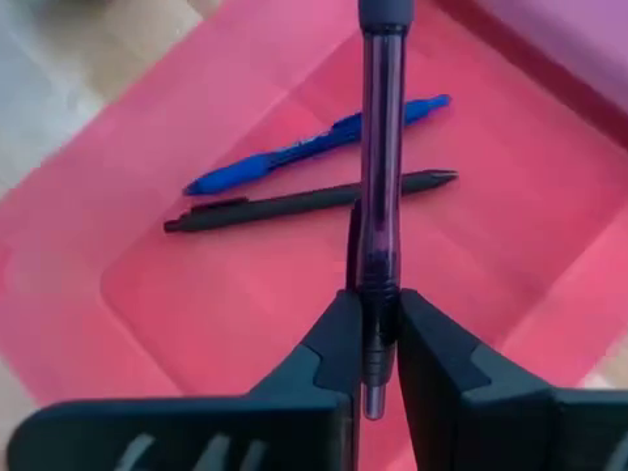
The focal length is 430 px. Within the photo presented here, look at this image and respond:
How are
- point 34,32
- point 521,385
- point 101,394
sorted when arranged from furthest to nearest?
point 34,32, point 101,394, point 521,385

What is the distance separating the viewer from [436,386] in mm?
73

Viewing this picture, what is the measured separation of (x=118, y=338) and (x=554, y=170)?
227mm

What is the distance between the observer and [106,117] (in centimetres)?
23.8

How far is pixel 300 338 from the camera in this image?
0.20m

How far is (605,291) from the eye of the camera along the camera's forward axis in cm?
18.8

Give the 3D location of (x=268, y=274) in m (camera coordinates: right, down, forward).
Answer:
(-0.021, 0.019, 0.209)

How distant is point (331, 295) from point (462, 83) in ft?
0.42

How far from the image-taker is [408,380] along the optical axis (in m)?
0.09

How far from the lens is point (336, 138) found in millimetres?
215

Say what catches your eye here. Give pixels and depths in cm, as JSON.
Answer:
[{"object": "black pen", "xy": [308, 202], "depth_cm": 20.7}, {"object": "purple pen", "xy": [378, 196], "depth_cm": 9.4}, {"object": "blue pen", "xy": [314, 143], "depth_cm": 21.5}]

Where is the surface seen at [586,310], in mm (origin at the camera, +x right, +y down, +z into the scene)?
(126, 35, 187)

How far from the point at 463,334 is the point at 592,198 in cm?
16.3

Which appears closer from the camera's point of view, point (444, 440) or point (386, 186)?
point (444, 440)

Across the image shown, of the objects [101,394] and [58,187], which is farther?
[58,187]

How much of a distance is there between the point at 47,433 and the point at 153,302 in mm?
184

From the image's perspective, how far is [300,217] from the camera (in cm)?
21.3

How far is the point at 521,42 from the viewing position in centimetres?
21.4
